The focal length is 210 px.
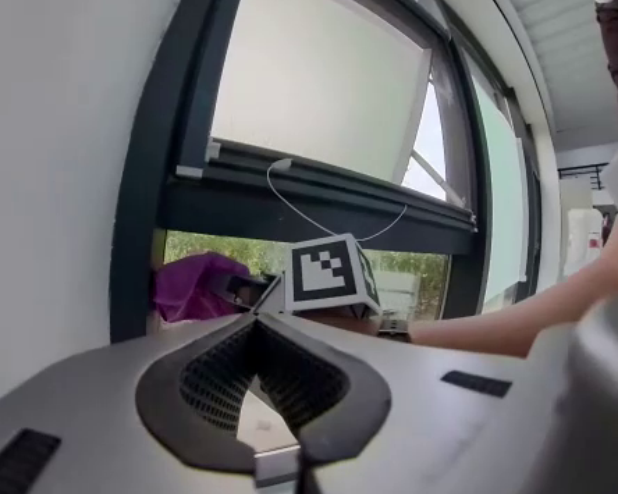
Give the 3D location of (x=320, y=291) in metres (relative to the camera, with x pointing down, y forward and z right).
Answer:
(0.036, 0.172, 0.010)

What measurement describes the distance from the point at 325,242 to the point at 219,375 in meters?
0.137

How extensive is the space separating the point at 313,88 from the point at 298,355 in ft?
2.314

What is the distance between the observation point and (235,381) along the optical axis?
9.0 cm

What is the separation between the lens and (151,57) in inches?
5.36

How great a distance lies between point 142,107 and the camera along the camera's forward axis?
147 mm

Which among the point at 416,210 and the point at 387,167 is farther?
the point at 387,167

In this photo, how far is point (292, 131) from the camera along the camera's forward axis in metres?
0.584

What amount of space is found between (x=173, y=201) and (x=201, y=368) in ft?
0.718

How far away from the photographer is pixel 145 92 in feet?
0.475

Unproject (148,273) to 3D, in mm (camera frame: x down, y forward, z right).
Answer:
(33, 179, -163)

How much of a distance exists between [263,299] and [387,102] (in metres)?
0.837

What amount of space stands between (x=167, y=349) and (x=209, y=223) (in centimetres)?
20.6

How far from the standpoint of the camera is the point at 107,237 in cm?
14.7

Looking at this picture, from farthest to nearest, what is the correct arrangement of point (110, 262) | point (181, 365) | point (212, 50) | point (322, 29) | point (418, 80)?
point (418, 80) > point (322, 29) > point (212, 50) > point (110, 262) > point (181, 365)

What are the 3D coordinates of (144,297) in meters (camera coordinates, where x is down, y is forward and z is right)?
(0.060, 0.178, -0.168)

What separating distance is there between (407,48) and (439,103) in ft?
0.846

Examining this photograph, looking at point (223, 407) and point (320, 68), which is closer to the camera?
point (223, 407)

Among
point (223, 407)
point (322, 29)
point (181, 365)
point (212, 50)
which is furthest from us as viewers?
point (322, 29)

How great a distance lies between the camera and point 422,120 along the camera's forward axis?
76.7 centimetres

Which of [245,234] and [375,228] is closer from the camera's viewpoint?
[245,234]

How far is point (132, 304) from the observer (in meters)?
0.173

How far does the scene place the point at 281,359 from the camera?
0.091m
